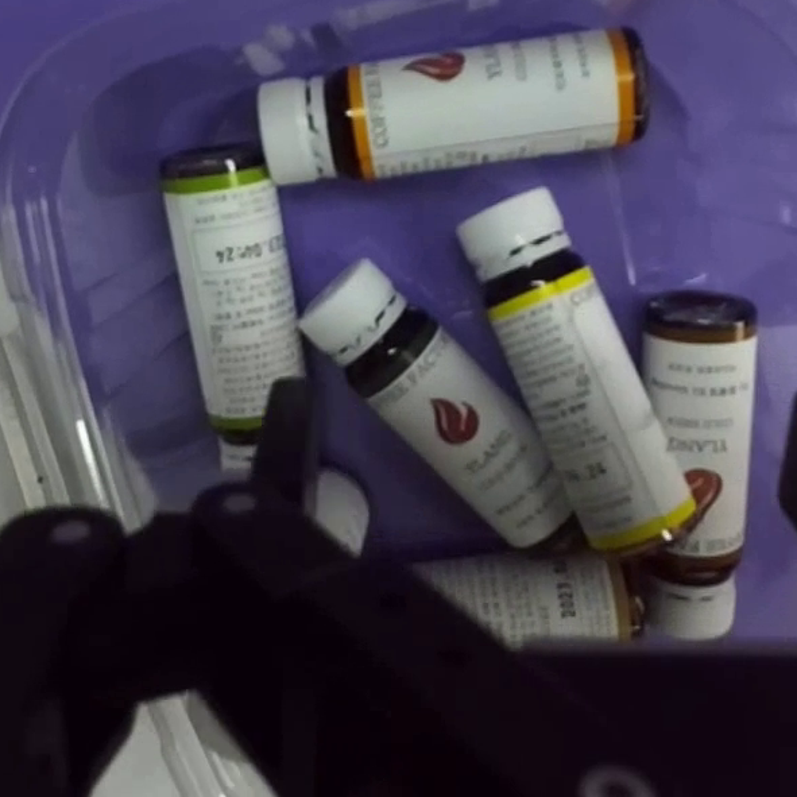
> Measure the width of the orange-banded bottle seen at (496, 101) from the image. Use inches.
around 0.9 in
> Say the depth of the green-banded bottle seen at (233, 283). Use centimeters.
around 21.0 cm
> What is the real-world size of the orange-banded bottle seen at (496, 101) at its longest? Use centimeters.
around 7.7 cm
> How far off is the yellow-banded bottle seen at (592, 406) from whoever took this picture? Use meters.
around 0.209 m
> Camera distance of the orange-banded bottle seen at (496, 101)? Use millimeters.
around 193 mm
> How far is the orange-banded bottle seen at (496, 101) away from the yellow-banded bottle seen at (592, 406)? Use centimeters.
around 6.7 cm
